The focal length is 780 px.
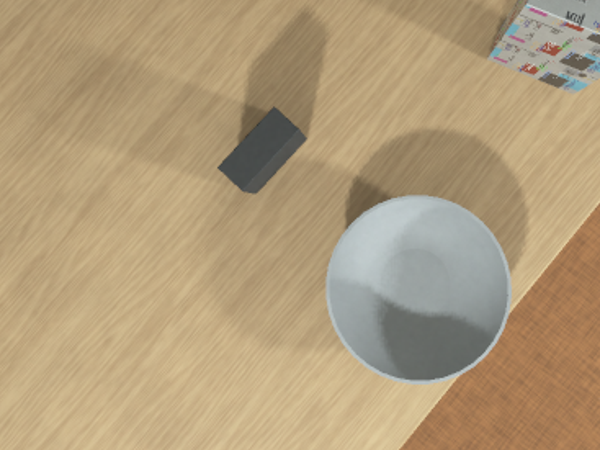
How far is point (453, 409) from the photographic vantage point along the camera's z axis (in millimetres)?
1309

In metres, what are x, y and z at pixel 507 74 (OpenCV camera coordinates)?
(0.194, -0.139, 0.703)

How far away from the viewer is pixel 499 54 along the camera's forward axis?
2.202 ft

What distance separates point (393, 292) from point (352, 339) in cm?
6.2

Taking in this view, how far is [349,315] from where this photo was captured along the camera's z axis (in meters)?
0.694

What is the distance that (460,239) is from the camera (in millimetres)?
693

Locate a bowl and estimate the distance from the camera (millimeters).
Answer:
[419,290], 709 millimeters

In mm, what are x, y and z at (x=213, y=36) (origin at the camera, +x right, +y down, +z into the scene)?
(-82, -179, 729)

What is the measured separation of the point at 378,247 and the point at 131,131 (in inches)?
10.05

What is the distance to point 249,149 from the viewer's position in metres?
0.649

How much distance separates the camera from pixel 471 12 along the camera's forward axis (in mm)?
706

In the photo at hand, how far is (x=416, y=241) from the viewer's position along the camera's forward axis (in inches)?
27.87

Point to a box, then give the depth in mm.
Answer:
(262, 153), 648 mm

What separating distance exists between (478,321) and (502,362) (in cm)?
65.5

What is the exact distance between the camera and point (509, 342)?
129.9cm

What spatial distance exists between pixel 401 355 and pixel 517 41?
28.8 centimetres
